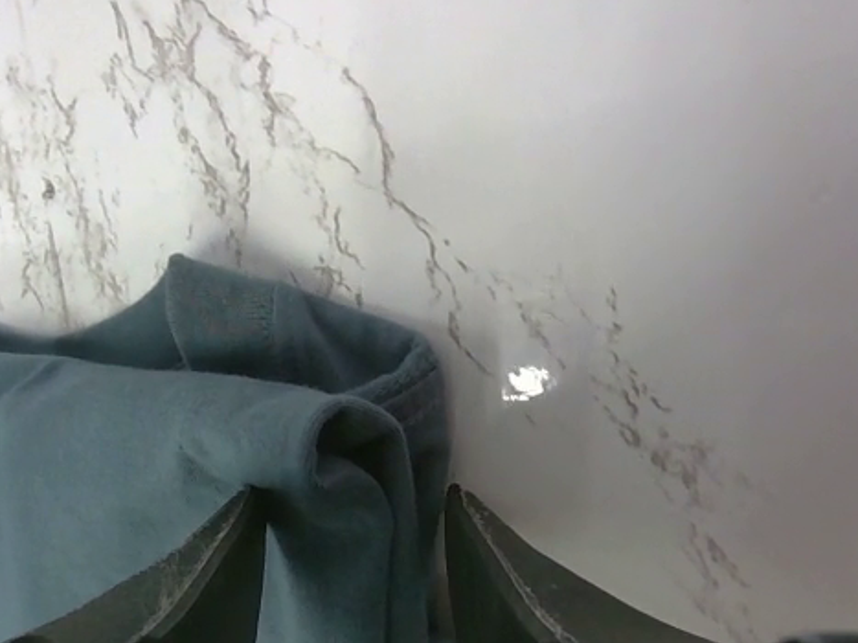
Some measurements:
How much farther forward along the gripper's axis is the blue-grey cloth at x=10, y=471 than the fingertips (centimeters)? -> 4.4 cm.
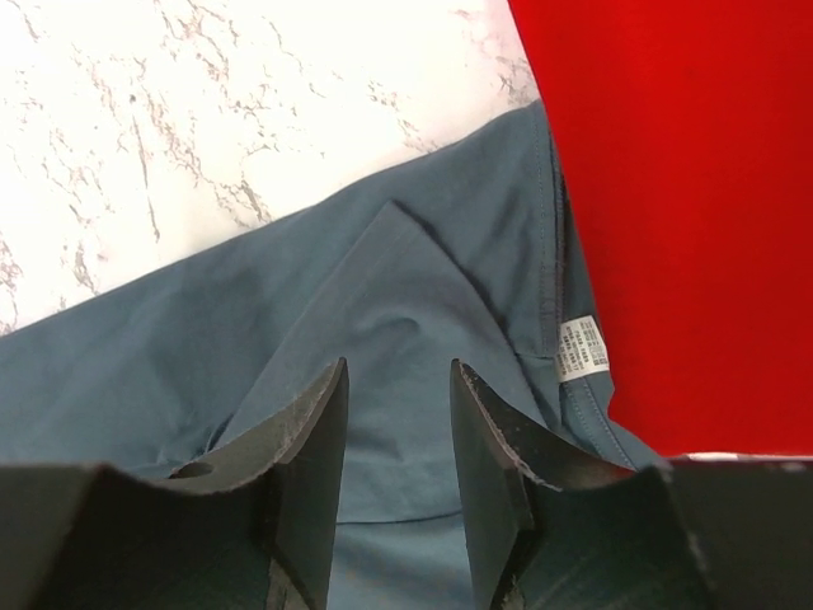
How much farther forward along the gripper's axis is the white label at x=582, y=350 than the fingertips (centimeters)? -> 5.3 cm.
